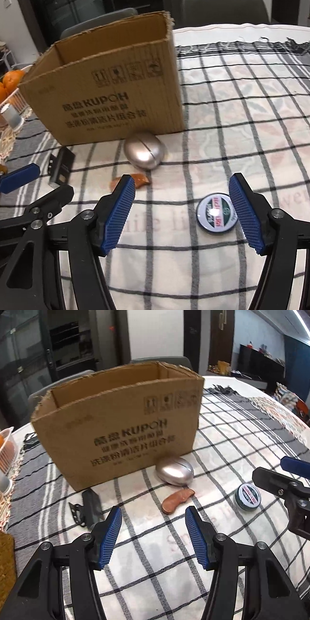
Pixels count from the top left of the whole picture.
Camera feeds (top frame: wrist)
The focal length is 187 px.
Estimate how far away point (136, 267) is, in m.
0.162
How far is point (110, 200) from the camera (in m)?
0.086
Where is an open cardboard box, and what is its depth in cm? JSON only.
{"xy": [109, 90], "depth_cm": 21.2}
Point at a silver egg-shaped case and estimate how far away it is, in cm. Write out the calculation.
Pixel: (144, 152)
Endpoints: (130, 163), (156, 137)
Span in pixels = √((156 − 130)² + (163 − 137)²) = 37 px
Actual span ≈ 5.0 cm
Distance = focal length × actual span ÷ span in pixels = 187 × 5.0 ÷ 37 = 25.3 cm
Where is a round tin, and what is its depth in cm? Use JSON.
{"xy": [217, 212], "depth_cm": 18.1}
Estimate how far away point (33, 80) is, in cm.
18.2
